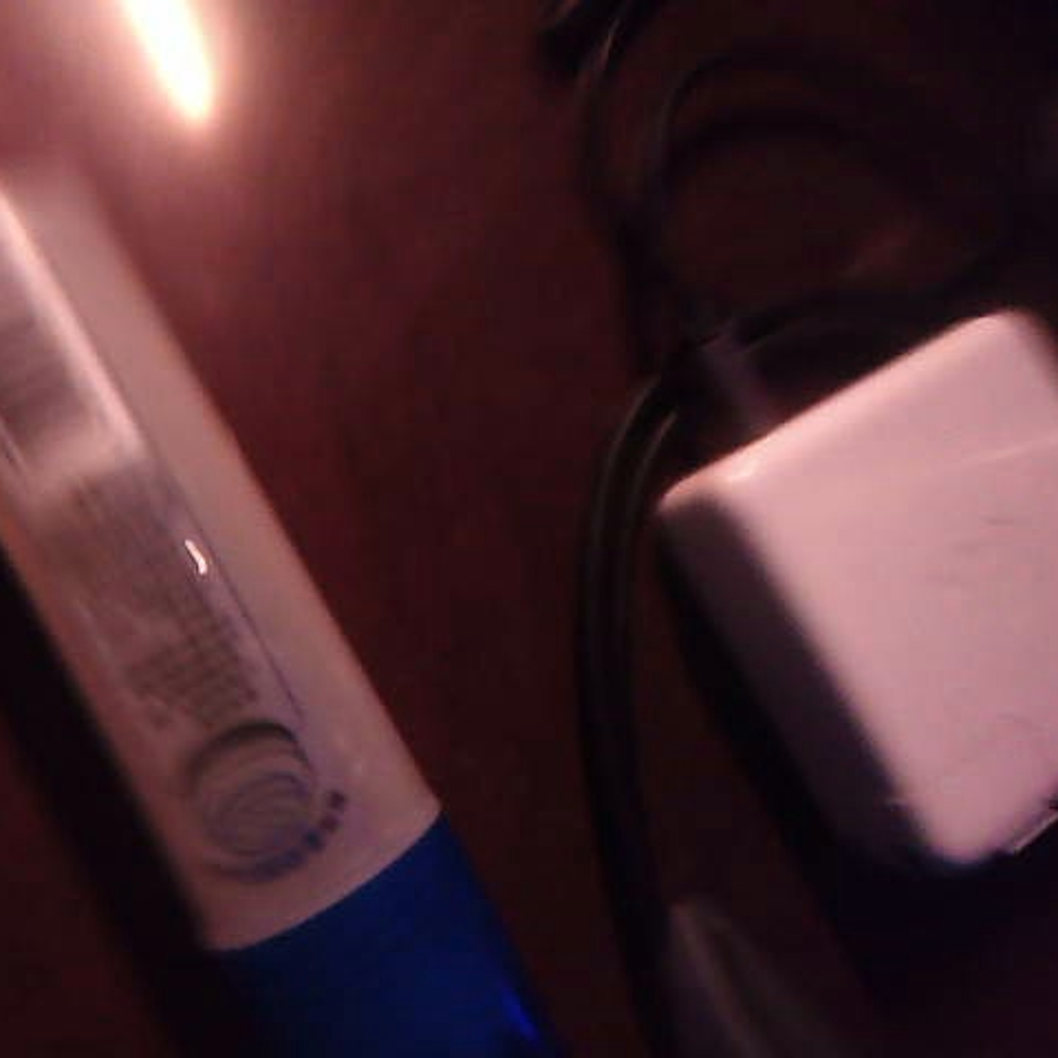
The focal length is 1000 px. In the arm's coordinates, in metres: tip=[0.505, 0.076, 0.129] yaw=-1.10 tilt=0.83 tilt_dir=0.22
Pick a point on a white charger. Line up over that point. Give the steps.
White charger: at (887, 574)
Where the gripper would land: (246, 876)
Gap right in the picture ≈ 0.107 m
Gap up in the picture ≈ 0.050 m
Picture right, in the arm's axes = (cos(yaw), sin(yaw)) = (cos(-1.10), sin(-1.10)) = (0.454, -0.891)
Picture up, in the arm's axes = (-sin(yaw), cos(yaw)) = (0.891, 0.454)
Move = gap right × picture right + gap up × picture up = 0.107 × (0.454, -0.891) + 0.050 × (0.891, 0.454) = (0.093, -0.073) m
Goal = tip + move = (0.505, 0.076) + (0.093, -0.073) = (0.598, 0.003) m
Distance to move = √(0.093² + (-0.073)²) = 0.118 m
Lined up before moving (within 0.02 m)? 0.118 ≥ 0.02, so no
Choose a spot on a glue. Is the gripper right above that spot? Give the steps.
Glue: at (139, 598)
Where the gripper would land: (246, 876)
Gap right in the picture ≈ -0.017 m
Gap up in the picture ≈ 0.035 m
Picture right, in the arm's axes = (cos(yaw), sin(yaw)) = (cos(-1.10), sin(-1.10)) = (0.454, -0.891)
Picture up, in the arm's axes = (-sin(yaw), cos(yaw)) = (0.891, 0.454)
Move = gap right × picture right + gap up × picture up = -0.017 × (0.454, -0.891) + 0.035 × (0.891, 0.454) = (0.023, 0.031) m
Goal = tip + move = (0.505, 0.076) + (0.023, 0.031) = (0.528, 0.107) m
Distance to move = √(0.023² + 0.031²) = 0.039 m
Lined up (within 0.02 m)? 0.039 ≥ 0.02, so no
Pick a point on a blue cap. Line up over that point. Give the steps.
Blue cap: at (380, 951)
Where the gripper would land: (246, 876)
Gap right in the picture ≈ 0.018 m
Gap up in the picture ≈ -0.009 m
Picture right, in the arm's axes = (cos(yaw), sin(yaw)) = (cos(-1.10), sin(-1.10)) = (0.454, -0.891)
Picture up, in the arm's axes = (-sin(yaw), cos(yaw)) = (0.891, 0.454)
Move = gap right × picture right + gap up × picture up = 0.018 × (0.454, -0.891) + (-0.009) × (0.891, 0.454) = (0.000, -0.020) m
Goal = tip + move = (0.505, 0.076) + (0.000, -0.020) = (0.505, 0.056) m
Distance to move = √(0.000² + (-0.020)²) = 0.02000 m
Lined up before moving (within 0.02 m)? 0.02000 ≥ 0.02, so no
